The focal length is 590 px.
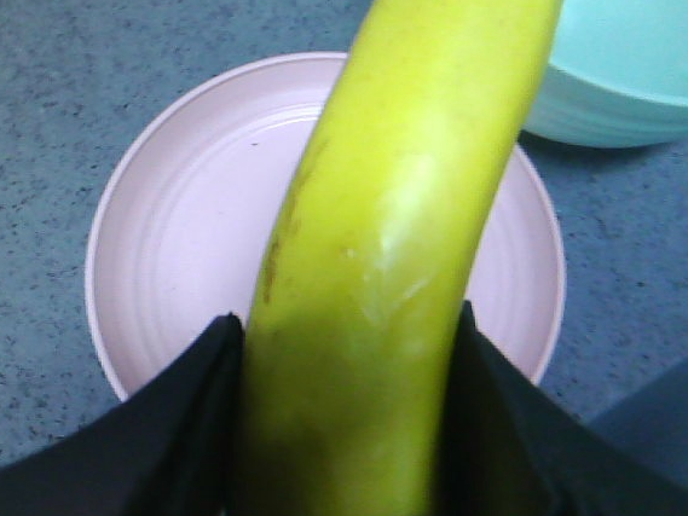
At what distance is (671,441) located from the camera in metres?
0.26

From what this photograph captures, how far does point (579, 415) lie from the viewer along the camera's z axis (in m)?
0.26

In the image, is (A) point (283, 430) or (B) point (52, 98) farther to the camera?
(B) point (52, 98)

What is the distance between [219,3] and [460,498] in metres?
0.29

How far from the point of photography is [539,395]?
93mm

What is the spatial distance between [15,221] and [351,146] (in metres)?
0.22

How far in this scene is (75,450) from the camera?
0.07 m

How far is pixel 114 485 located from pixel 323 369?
0.04 metres

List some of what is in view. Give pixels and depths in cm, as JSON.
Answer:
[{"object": "banana", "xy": [392, 270], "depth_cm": 9.8}]

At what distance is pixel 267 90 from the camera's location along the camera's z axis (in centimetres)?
28.1

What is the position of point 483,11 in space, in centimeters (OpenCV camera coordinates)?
(2.6, -4.5, 10.7)

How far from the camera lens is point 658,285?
0.28m

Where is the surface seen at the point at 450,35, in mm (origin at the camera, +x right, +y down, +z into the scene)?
(19, -40, 105)

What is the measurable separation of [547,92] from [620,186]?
0.11 metres

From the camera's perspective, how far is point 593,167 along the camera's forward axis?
30.0 centimetres

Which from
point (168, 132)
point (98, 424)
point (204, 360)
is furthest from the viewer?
point (168, 132)

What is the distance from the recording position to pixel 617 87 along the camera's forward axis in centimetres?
20.1

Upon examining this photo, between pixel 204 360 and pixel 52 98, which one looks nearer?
pixel 204 360
